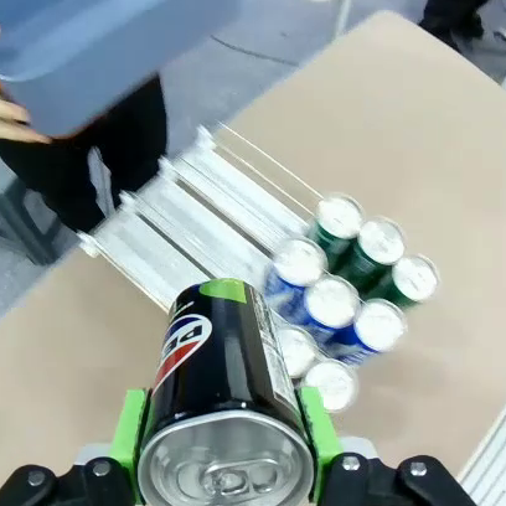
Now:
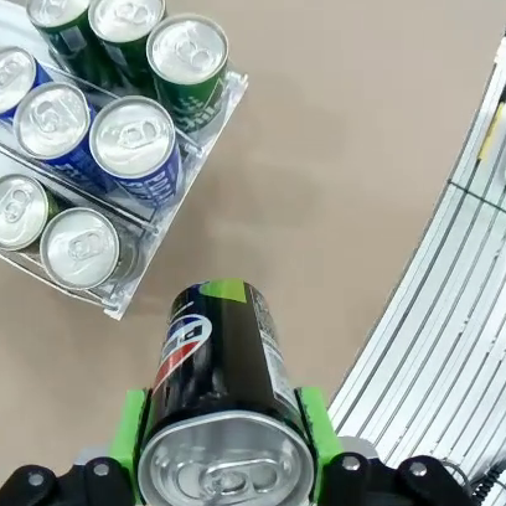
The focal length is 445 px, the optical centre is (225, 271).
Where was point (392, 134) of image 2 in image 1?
[493, 341]
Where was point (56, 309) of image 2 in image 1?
hidden
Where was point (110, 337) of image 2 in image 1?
hidden
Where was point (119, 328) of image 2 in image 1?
hidden
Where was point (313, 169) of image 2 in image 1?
[442, 359]
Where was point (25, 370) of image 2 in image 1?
hidden
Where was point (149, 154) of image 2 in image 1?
[389, 339]
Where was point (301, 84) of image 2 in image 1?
[443, 299]
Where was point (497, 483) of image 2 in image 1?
out of view
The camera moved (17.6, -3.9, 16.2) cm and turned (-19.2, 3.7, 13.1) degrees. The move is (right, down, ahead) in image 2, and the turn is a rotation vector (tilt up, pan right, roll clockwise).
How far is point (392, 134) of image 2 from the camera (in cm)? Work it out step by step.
Match in image 1: (493, 341)
Lens distortion: too large to triangulate
Depth: about 40.7 cm
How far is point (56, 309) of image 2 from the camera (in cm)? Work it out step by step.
Match in image 1: hidden, so can't triangulate
Depth: about 39.6 cm
